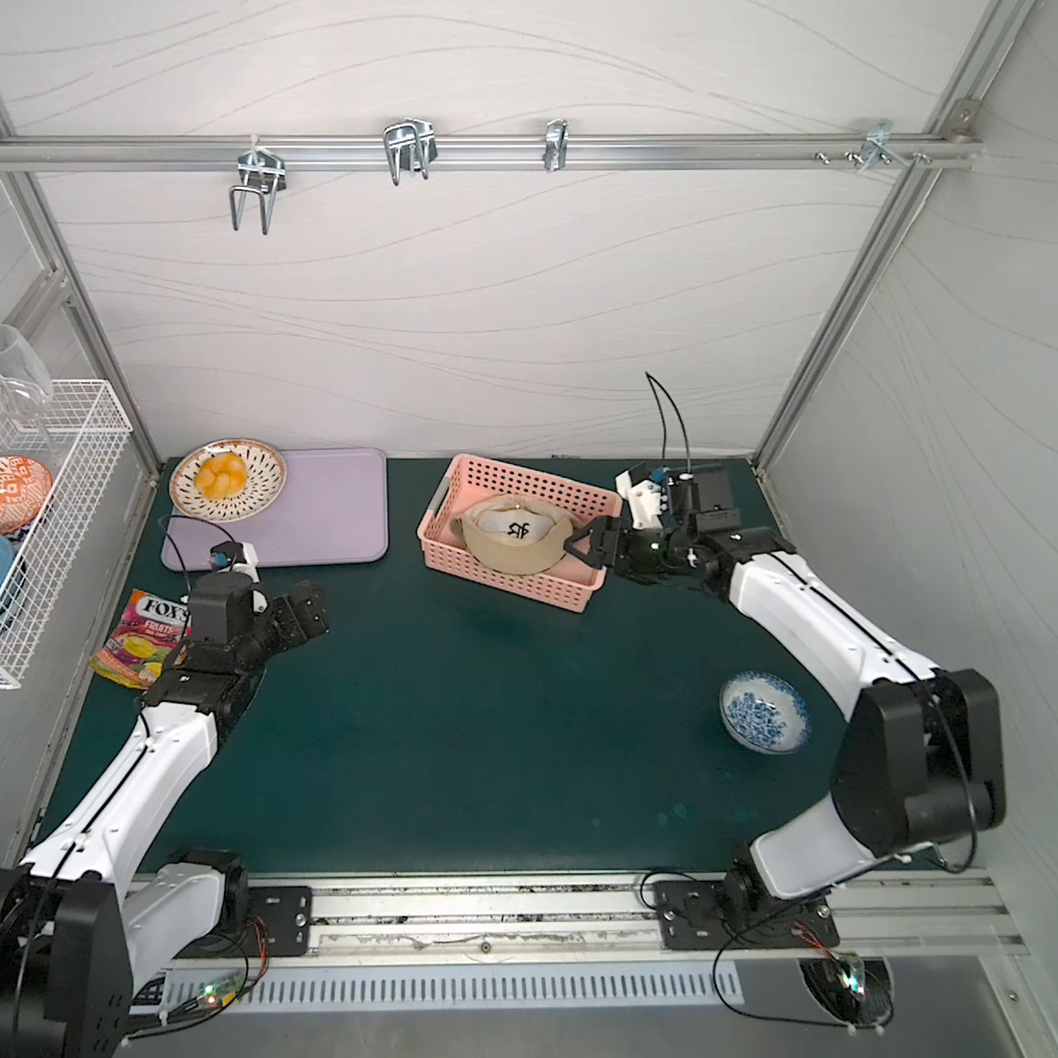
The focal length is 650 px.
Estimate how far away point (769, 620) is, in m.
0.589
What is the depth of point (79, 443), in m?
0.704
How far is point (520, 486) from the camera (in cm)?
113.8
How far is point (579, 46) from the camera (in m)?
0.756
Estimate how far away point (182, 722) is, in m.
0.562
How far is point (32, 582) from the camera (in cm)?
62.4
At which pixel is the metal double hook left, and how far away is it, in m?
(264, 172), 0.798 m
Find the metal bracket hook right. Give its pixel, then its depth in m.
(877, 141), 0.779 m
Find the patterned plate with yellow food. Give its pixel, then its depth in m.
(220, 482), 1.153 m
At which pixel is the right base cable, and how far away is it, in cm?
(658, 868), 77.8 cm
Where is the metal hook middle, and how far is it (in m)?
(419, 144), 0.768 m
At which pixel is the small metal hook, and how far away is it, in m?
(554, 154), 0.794 m
